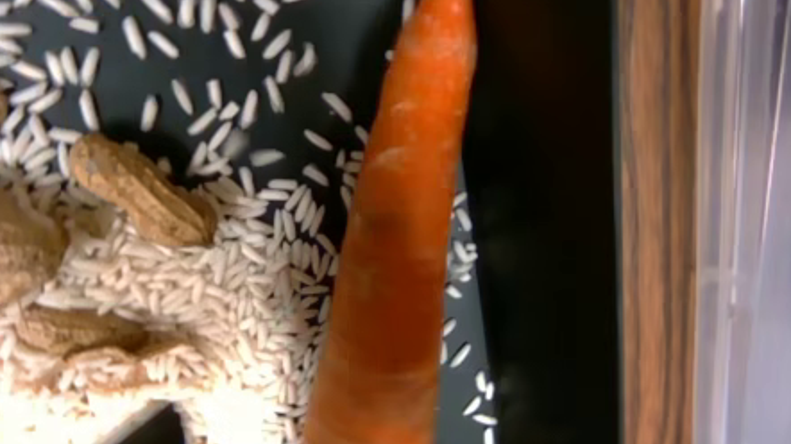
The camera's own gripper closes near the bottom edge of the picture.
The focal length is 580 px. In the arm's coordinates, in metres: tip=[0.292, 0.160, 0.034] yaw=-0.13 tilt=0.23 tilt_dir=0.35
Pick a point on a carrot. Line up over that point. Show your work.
Carrot: at (369, 435)
Going straight down, the gripper lands at: (322, 357)
Offset right in the picture ≈ 0.008 m
Offset up in the picture ≈ -0.014 m
Picture right, in the arm's axes = (cos(yaw), sin(yaw)) = (cos(-0.13), sin(-0.13)) = (0.992, -0.130)
Picture up, in the arm's axes = (-sin(yaw), cos(yaw)) = (0.130, 0.992)
Move = offset right * picture right + offset up * picture up = 0.008 * (0.992, -0.130) + (-0.014) * (0.130, 0.992) = (0.006, -0.015) m
New position = tip + move = (0.292, 0.160) + (0.006, -0.015) = (0.298, 0.145) m
Distance to move = sqrt(0.006^2 + (-0.015)^2) = 0.016 m
Lined up to begin with (within 0.02 m)? 0.016 < 0.02, so yes
